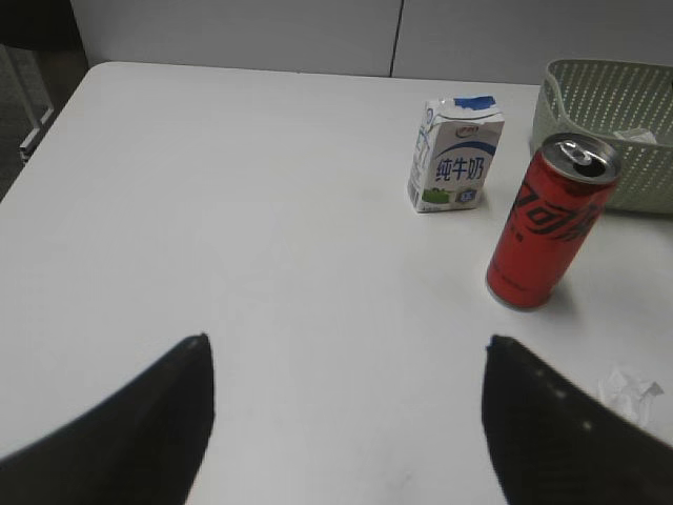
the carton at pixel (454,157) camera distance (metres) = 0.46
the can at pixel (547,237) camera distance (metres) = 0.37
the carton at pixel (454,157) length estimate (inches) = 4
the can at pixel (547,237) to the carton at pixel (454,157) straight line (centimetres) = 12
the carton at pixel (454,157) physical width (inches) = 3
